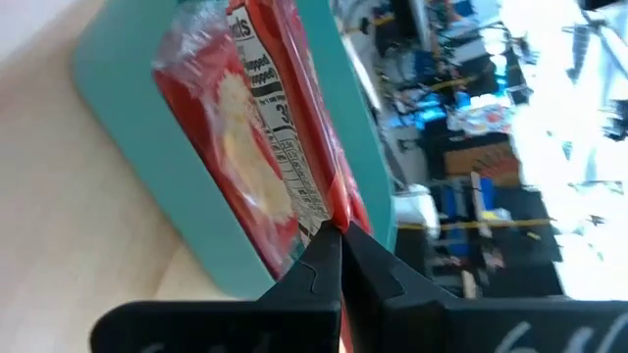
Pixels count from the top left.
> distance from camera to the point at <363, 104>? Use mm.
309 millimeters.
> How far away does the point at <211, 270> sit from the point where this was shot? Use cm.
24.4 centimeters.
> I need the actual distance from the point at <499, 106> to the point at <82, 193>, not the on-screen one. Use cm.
483.6 centimeters.
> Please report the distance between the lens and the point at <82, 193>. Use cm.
18.4 centimeters.
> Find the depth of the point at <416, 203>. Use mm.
2506 millimeters.
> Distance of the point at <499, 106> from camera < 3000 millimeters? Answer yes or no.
No.
